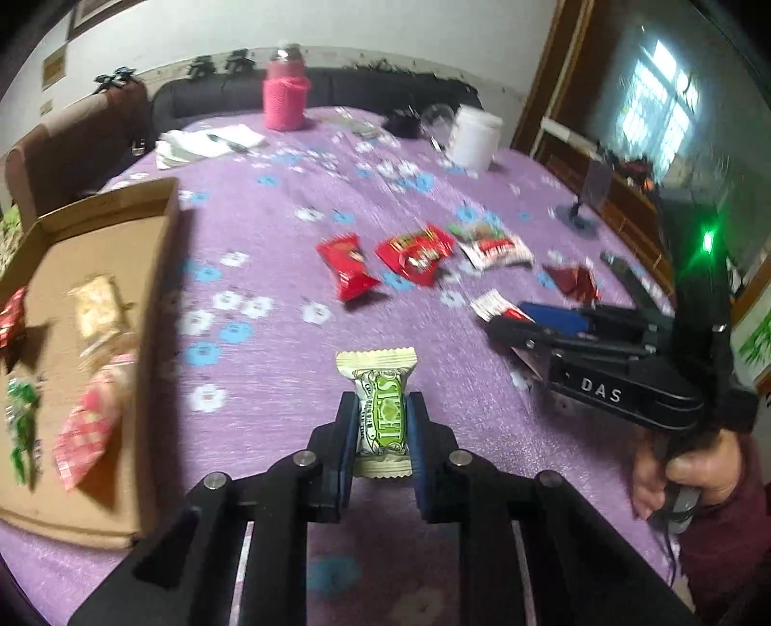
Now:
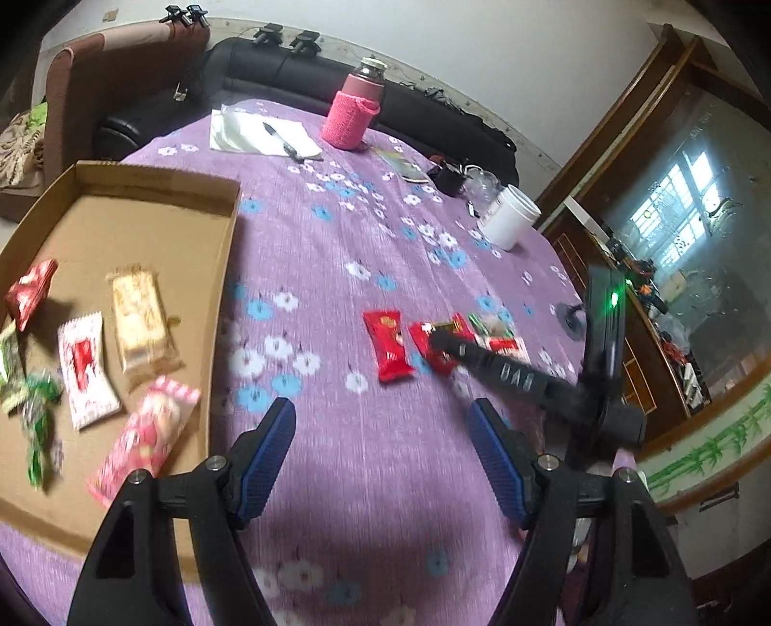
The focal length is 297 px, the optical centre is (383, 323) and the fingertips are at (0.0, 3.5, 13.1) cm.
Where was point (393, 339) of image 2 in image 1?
[349, 259]
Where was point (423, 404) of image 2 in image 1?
[405, 322]
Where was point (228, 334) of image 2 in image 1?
[177, 303]
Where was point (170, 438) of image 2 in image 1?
[118, 403]
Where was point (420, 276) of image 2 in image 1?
[382, 205]
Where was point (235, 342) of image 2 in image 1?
[184, 308]
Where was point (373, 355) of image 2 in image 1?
[333, 282]
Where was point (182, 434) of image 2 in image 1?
[129, 397]
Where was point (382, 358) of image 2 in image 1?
[341, 280]
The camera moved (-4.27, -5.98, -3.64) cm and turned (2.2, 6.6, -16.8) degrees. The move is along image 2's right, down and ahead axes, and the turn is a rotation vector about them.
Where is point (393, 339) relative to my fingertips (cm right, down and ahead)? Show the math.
Match in image 1: (349, 259)
Lens distortion: small
Corrected for the turn = (349, 259) rotated by (-2.2, -6.6, 16.8) degrees = (333, 258)
Disparity in y = 258 - 339 = -81 px
Pixels from centre = 258 - 323 = -65 px
Depth = (focal length * move down - pixels from centre * move ahead) / disparity = (297 * (-5.98) - (-65) * (-3.64)) / (-81) = (-1776.06 - 236.6) / (-81) = -2012.66 / (-81) = 24.8 cm
Right of the camera = (x - centre x) * depth / focal length = (393 - 383) * 24.8 / 297 = 0.8 cm
Down from the camera = (y - centre y) * depth / focal length = (339 - 323) * 24.8 / 297 = 1.3 cm
Offset = (right, down, depth) - fingertips = (0.8, 1.3, 24.8) - (0.0, 3.5, 13.1) = (0.8, -2.2, 11.7) cm
Is that point where the fingertips would close? no
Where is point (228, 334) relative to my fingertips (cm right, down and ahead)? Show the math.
Match in image 1: (177, 303)
Lens distortion: too large to triangulate
Estimated depth ~ 19.2 cm
Right of the camera ~ -11.1 cm
Down from the camera ~ 0.8 cm
Offset = (right, down, depth) - fingertips = (-11.1, 0.8, 19.2) - (0.0, 3.5, 13.1) = (-11.1, -2.7, 6.1) cm
Is that point where the fingertips would close? no
